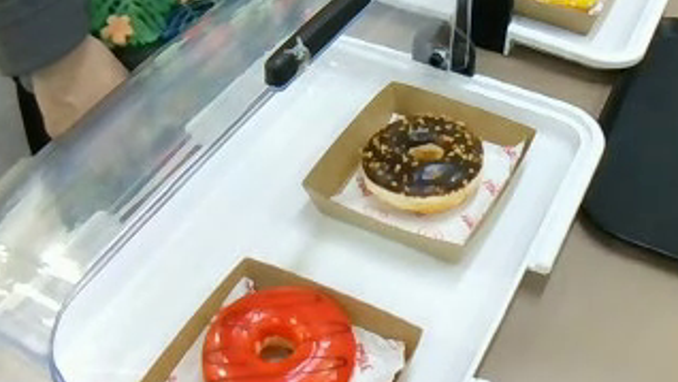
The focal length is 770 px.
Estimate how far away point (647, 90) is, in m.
0.714
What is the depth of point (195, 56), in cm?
39.7
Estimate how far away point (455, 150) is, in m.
0.597
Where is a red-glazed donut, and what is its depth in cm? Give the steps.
Location: (278, 359)
Opposite edges: (203, 358), (354, 358)
Size in pixels = 354 - 203 = 151 px
Actual size ~ 9.1 cm
Distance = focal length * actual size / size in pixels = 770 * 9.1 / 151 = 46.4 cm
